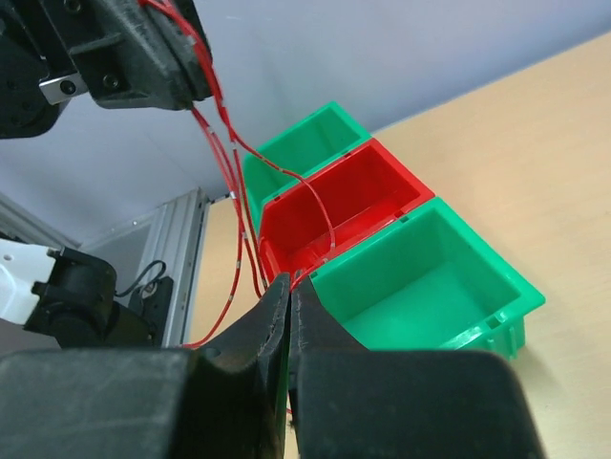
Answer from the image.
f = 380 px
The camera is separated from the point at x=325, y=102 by 56.3cm.
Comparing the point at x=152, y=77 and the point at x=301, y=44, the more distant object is the point at x=301, y=44.
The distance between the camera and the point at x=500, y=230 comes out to 34.9cm.
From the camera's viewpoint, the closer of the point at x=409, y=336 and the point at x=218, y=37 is the point at x=409, y=336.
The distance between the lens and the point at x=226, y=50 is 50.2cm.
